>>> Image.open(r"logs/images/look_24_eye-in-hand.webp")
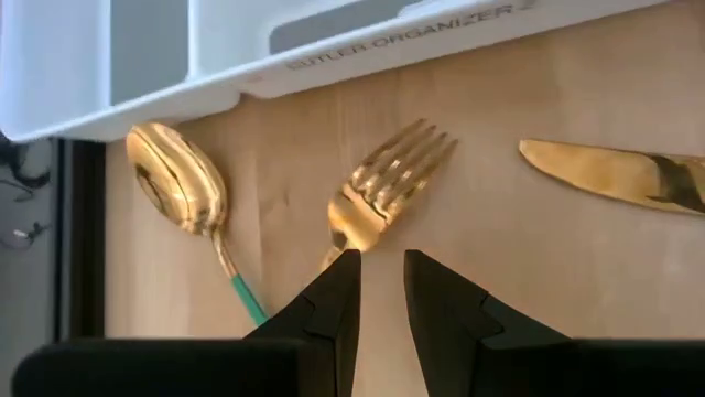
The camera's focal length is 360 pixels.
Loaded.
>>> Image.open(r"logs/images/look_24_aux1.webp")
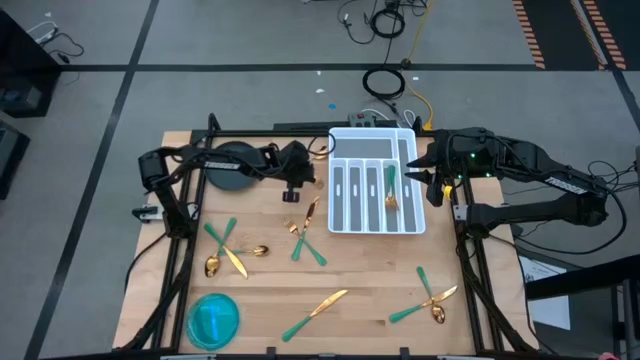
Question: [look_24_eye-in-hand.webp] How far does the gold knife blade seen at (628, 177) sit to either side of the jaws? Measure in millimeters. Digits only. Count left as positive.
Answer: -88

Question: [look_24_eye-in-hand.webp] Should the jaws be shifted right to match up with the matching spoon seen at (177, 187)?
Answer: nope

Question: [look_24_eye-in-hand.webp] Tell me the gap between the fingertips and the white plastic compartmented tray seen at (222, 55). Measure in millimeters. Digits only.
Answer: 116

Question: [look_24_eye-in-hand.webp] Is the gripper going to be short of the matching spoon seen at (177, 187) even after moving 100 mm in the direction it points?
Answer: nope

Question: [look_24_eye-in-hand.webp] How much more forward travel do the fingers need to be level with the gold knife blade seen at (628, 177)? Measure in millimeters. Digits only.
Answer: 26

